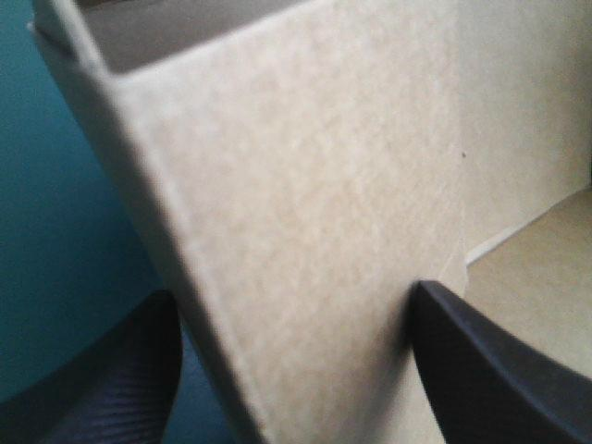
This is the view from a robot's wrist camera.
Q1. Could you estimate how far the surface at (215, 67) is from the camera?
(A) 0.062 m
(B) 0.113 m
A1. (A) 0.062 m

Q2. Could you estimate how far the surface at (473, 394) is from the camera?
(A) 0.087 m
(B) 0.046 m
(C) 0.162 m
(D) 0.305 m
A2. (A) 0.087 m

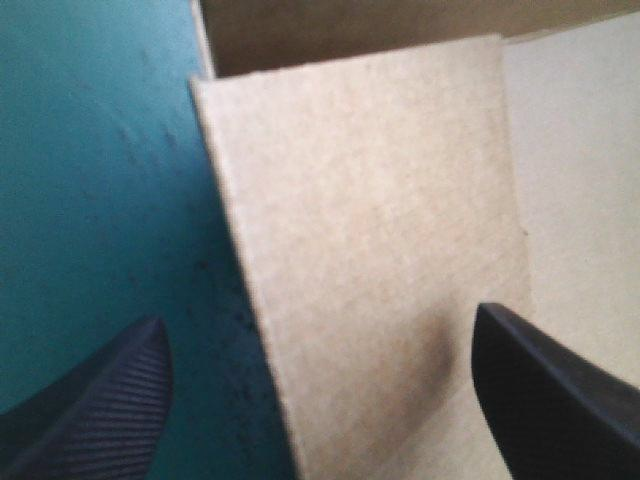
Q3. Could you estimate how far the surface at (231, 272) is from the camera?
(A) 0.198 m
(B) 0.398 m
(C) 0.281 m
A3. (A) 0.198 m

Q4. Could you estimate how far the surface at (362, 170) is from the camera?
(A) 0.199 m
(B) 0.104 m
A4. (B) 0.104 m

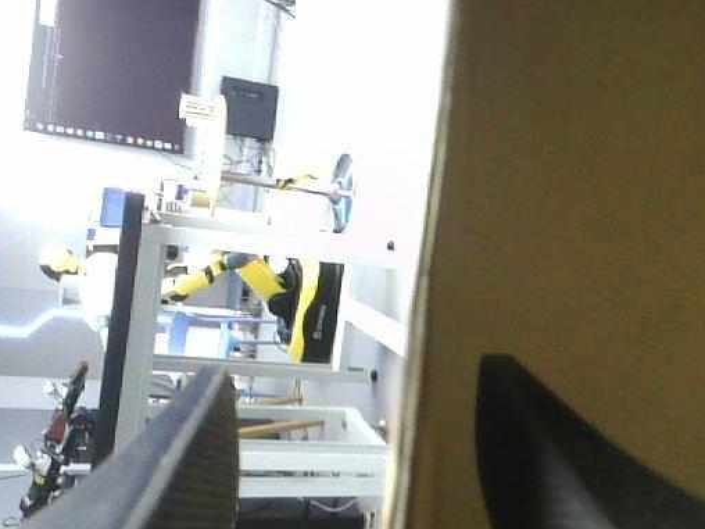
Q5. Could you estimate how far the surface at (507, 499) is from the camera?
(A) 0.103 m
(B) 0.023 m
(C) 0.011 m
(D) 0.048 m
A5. (A) 0.103 m

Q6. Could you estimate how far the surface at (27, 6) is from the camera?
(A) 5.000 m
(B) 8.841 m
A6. (A) 5.000 m

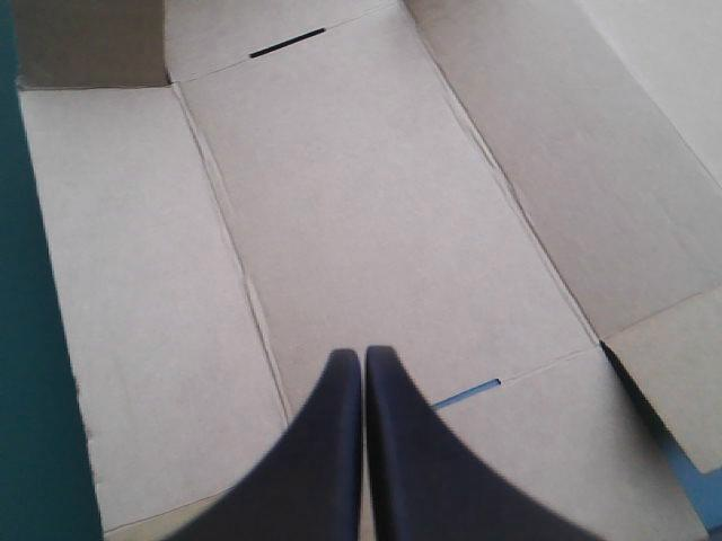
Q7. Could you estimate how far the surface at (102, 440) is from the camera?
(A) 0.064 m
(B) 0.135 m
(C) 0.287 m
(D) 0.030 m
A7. (C) 0.287 m

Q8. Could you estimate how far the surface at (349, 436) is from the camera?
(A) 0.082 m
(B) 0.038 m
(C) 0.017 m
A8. (A) 0.082 m

